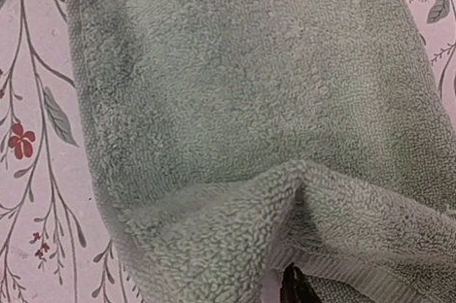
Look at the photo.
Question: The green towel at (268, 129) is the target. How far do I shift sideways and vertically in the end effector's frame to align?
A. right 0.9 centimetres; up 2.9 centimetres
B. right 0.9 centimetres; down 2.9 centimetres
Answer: A.

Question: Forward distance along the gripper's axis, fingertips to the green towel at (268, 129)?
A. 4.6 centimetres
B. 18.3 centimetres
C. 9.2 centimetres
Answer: A.

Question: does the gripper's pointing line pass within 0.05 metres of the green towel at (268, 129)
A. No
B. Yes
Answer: B.

